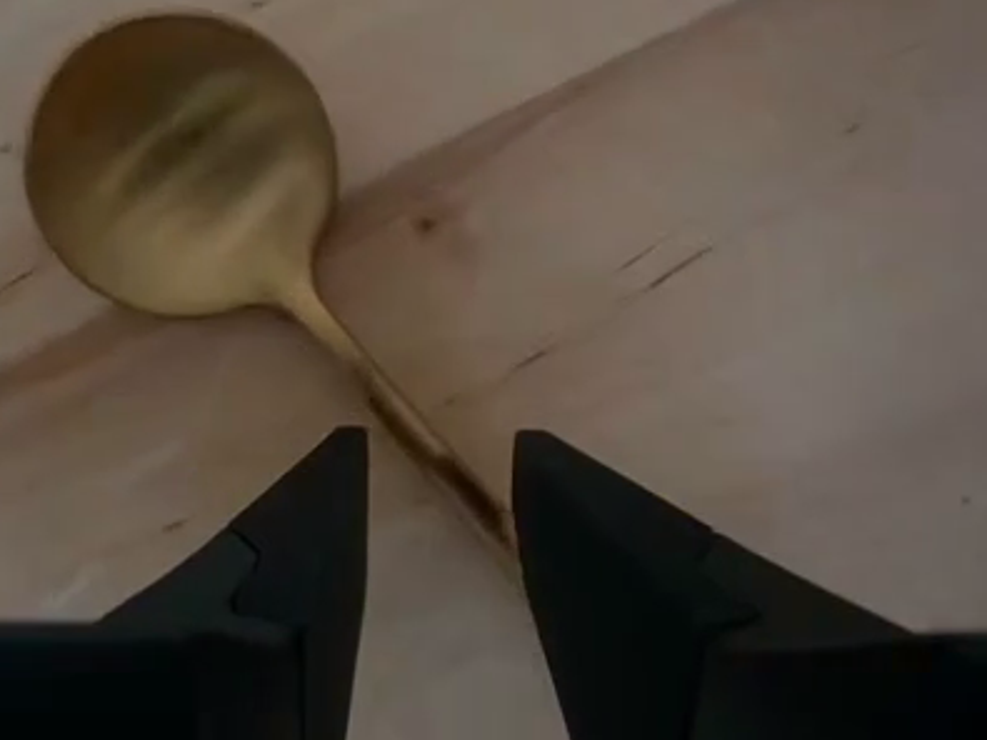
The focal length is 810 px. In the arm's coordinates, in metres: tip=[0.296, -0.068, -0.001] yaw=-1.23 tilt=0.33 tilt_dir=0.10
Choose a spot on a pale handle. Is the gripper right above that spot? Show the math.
Pale handle: at (418, 438)
Spot straight below the gripper: (444, 462)
Gap right in the picture ≈ -0.004 m
Gap up in the picture ≈ 0.004 m
Picture right, in the arm's axes = (cos(yaw), sin(yaw)) = (cos(-1.23), sin(-1.23)) = (0.334, -0.942)
Picture up, in the arm's axes = (-sin(yaw), cos(yaw)) = (0.942, 0.334)
Move = gap right × picture right + gap up × picture up = -0.004 × (0.334, -0.942) + 0.004 × (0.942, 0.334) = (0.002, 0.005) m
Goal = tip + move = (0.296, -0.068) + (0.002, 0.005) = (0.298, -0.063) m
Distance to move = √(0.002² + 0.005²) = 0.005 m
Lined up (within 0.02 m)? 0.005 < 0.02, so yes
